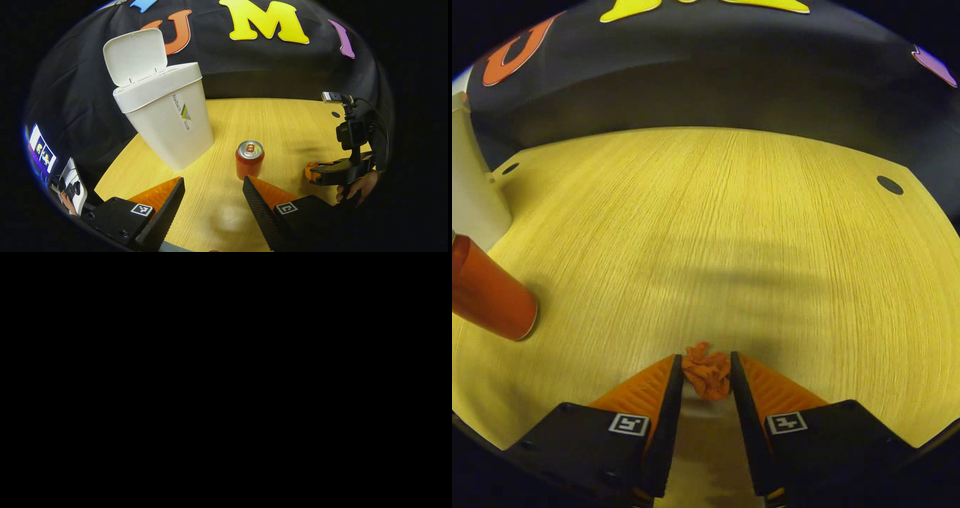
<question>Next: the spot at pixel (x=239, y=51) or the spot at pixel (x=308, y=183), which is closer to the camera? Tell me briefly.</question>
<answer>The spot at pixel (x=308, y=183) sits closer.</answer>
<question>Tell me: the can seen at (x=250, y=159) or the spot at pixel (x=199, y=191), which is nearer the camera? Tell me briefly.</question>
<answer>It looks like the can seen at (x=250, y=159) is nearer.</answer>
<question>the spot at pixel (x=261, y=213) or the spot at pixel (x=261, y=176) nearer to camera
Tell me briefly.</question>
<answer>It's the spot at pixel (x=261, y=213).</answer>
